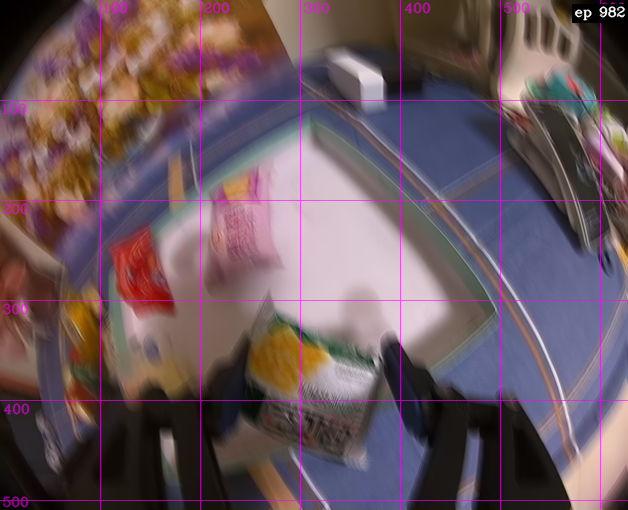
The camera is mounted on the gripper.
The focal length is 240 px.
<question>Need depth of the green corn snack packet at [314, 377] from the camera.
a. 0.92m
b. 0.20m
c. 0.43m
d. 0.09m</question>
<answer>d.</answer>
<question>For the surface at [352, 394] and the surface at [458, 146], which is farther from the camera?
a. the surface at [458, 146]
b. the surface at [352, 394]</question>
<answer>a.</answer>
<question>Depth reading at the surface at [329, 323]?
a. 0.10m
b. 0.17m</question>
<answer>b.</answer>
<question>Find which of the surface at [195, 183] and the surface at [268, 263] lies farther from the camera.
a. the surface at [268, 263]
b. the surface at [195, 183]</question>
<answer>b.</answer>
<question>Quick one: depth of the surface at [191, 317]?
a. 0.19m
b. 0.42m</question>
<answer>a.</answer>
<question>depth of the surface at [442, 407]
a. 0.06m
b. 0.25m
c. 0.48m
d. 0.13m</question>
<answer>a.</answer>
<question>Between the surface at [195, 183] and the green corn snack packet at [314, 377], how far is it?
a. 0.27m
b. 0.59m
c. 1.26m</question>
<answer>a.</answer>
